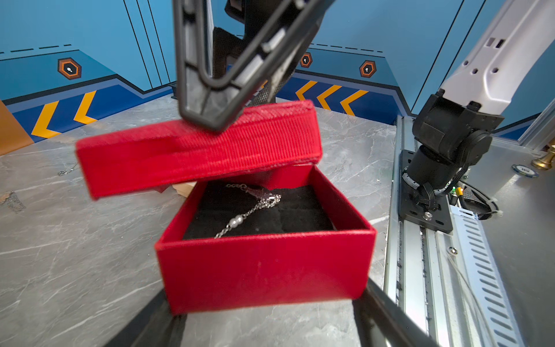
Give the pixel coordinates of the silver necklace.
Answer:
(249, 210)

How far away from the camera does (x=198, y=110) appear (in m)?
0.064

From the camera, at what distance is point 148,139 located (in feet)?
0.218

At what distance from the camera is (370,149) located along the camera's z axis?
45.4 centimetres

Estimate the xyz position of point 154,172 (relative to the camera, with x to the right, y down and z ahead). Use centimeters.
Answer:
(-4.1, 0.1, 6.9)

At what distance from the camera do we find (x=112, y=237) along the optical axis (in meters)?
0.268

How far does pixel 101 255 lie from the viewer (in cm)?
24.9

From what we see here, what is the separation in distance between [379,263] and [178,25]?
0.302 metres

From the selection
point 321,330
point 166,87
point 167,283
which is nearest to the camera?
point 167,283

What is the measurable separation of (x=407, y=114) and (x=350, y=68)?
0.688 feet

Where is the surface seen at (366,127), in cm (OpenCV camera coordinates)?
(25.9, -10.8, 53.0)

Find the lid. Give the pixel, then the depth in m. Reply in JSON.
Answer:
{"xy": [195, 149], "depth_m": 0.068}

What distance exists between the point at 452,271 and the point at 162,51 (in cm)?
87.7

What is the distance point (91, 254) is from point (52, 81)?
0.457 meters

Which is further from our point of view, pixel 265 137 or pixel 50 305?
pixel 50 305

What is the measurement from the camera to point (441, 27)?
45.5cm

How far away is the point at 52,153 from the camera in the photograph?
1.315 ft

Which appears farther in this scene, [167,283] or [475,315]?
[475,315]

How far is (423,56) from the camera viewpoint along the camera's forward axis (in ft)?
1.634
